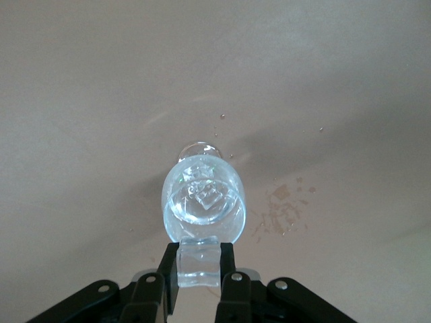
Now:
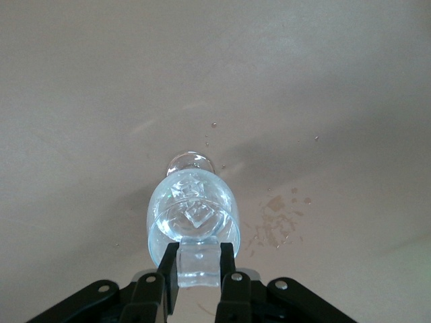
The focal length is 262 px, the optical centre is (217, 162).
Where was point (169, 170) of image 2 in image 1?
[180, 160]
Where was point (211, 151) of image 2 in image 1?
[219, 141]
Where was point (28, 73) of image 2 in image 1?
[50, 68]
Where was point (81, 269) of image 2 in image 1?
[98, 252]
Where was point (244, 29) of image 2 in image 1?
[252, 25]
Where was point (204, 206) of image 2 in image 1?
[213, 190]
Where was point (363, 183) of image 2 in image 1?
[367, 173]
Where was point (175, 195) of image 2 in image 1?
[186, 179]
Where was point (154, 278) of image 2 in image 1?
on the gripper
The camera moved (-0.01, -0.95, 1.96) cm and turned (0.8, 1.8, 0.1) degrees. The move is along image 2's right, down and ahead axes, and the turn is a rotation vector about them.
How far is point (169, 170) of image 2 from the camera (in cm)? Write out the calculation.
Same point in image 1: (180, 160)
Lens distortion: small
With the camera's turn undone = (180, 160) rotated by (-0.8, -1.8, -0.1) degrees = (172, 164)
Shift in y = 164 - 170 = -6 px, too small to triangulate
Depth ≈ 36.2 cm
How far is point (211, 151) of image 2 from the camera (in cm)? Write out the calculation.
Same point in image 1: (219, 141)
Lens distortion: small
With the camera's turn undone = (219, 141) rotated by (-0.8, -1.8, -0.1) degrees = (211, 145)
Shift in y = 145 - 151 = -6 px, too small to triangulate
Depth ≈ 36.5 cm
